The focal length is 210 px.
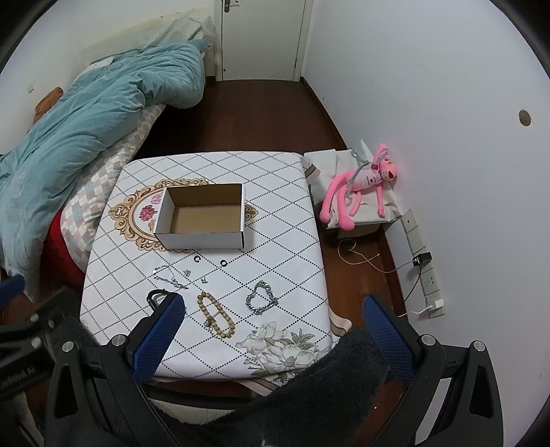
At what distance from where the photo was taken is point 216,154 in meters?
0.59

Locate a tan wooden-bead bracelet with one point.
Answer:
(216, 316)

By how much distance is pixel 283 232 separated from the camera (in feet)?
1.56

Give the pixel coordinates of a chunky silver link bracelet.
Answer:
(262, 297)

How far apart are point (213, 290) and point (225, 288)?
2.5 centimetres

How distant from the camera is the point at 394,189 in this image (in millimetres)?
832

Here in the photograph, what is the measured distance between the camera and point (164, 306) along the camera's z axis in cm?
9.0

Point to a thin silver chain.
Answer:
[170, 275]

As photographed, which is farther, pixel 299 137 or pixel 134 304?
pixel 299 137

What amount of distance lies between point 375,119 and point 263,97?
1246 millimetres

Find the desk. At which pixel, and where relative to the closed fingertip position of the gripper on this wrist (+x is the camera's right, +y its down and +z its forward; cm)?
[292,240], offset (4.1, -2.1, 33.9)

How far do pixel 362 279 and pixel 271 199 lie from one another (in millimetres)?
639

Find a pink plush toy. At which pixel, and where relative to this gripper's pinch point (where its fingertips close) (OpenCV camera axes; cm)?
(361, 185), offset (38.7, -24.9, 73.8)

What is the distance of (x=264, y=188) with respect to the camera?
1.750 ft

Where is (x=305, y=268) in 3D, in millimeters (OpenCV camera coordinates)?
(67, 73, 437)

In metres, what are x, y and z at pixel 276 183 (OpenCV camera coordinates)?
(0.006, -0.130, 0.545)

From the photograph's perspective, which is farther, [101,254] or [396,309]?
[396,309]

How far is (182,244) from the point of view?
16.47 inches

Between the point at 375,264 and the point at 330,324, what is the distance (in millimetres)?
681

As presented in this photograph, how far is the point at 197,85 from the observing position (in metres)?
1.12

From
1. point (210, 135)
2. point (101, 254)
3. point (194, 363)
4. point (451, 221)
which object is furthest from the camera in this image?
point (210, 135)

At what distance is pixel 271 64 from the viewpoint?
1759 millimetres
